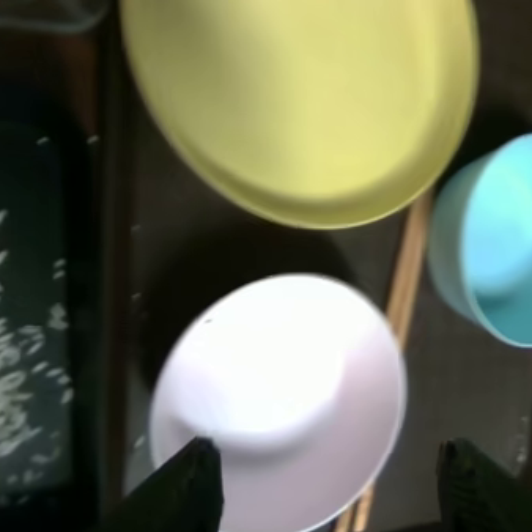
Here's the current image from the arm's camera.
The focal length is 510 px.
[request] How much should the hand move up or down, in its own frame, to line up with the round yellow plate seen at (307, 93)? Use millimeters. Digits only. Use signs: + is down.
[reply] -45
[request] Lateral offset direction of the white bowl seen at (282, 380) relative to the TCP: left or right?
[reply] left
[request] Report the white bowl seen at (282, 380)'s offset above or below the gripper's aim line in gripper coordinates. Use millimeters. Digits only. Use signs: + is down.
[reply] 94
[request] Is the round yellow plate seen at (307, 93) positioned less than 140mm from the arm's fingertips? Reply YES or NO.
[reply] NO.
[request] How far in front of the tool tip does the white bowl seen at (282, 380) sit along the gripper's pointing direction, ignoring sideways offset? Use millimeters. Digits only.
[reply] 152
